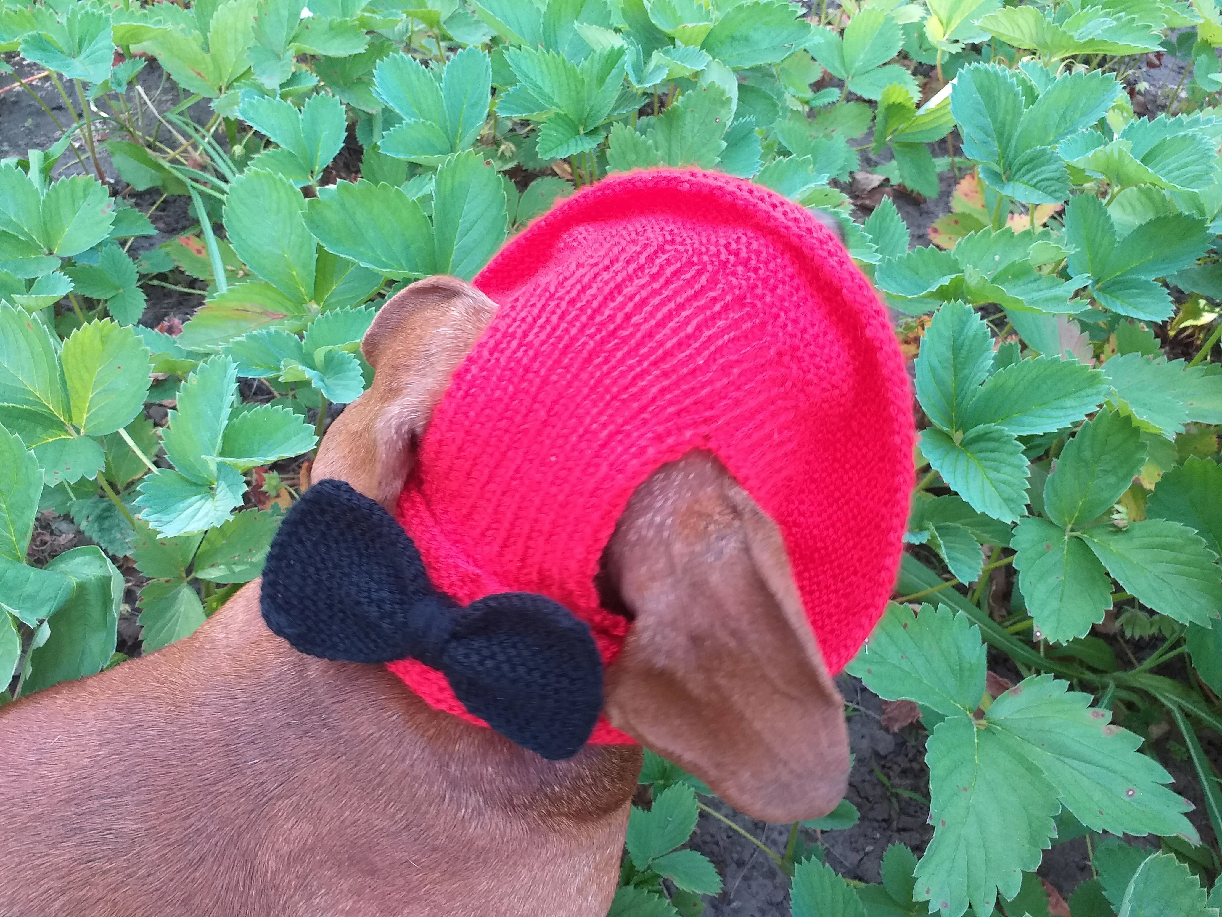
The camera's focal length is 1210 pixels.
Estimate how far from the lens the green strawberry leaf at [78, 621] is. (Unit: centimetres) Approximately 53.3 centimetres
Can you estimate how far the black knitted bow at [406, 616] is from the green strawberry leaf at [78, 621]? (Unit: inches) Approximately 10.3 inches
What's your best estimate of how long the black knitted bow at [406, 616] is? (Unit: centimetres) Approximately 10.3 centimetres
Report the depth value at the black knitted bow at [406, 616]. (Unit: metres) Approximately 0.341 metres
